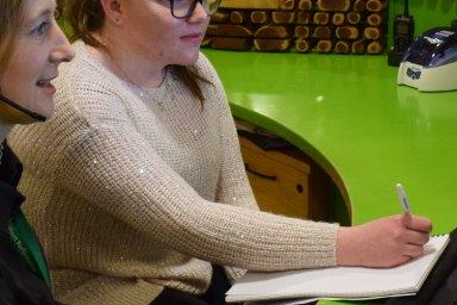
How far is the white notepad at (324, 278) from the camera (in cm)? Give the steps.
Endpoints: (226, 300), (437, 258)
Physical size ≈ 32.0 cm
Size in pixels = √((437 − 226)² + (300 − 258)²) = 215 px
Focal length ≈ 1000 px
Depth = focal length × physical size / size in pixels = 1000 × 32.0 / 215 = 148.8 cm
